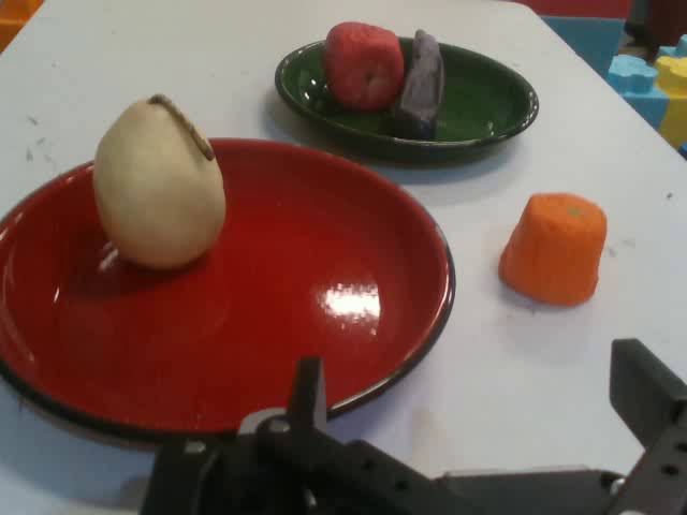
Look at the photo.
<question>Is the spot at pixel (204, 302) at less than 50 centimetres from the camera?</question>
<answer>Yes</answer>
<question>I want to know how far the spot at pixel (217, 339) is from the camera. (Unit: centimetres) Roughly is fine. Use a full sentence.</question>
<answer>The spot at pixel (217, 339) is at a depth of 33 centimetres.</answer>
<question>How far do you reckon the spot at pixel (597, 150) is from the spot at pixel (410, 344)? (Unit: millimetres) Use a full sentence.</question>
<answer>The vector from the spot at pixel (597, 150) to the spot at pixel (410, 344) has a length of 333 millimetres.</answer>
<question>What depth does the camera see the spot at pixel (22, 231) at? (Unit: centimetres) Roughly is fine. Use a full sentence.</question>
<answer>In this image, the depth of the spot at pixel (22, 231) is roughly 35 centimetres.</answer>
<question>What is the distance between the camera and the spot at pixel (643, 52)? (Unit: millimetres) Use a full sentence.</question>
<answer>The depth of the spot at pixel (643, 52) is 2447 millimetres.</answer>
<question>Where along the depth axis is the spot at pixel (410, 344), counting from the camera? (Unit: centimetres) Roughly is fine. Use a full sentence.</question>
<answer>Measured from the camera, the spot at pixel (410, 344) is 31 centimetres away.</answer>
